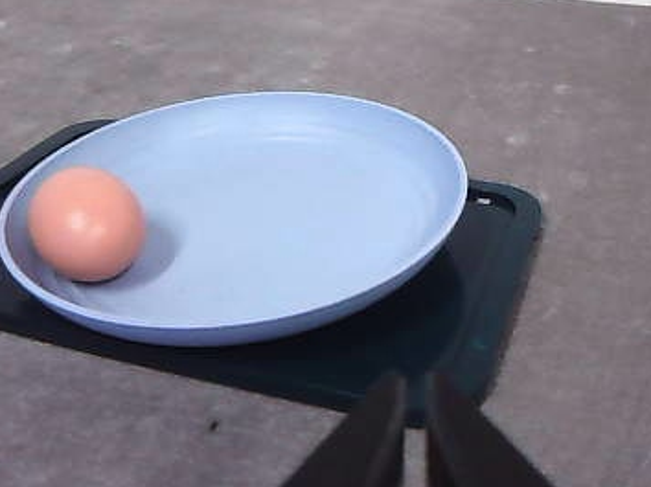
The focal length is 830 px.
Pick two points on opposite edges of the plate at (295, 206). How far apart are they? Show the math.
Actual size ≈ 18.8 cm
Opposite edges: (2, 257), (465, 180)
Apparent size = sqrt((465 - 2)^2 + (257 - 180)^2) = 469 px
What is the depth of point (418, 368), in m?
0.308
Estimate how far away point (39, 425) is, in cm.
28.6
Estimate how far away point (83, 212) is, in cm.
32.8
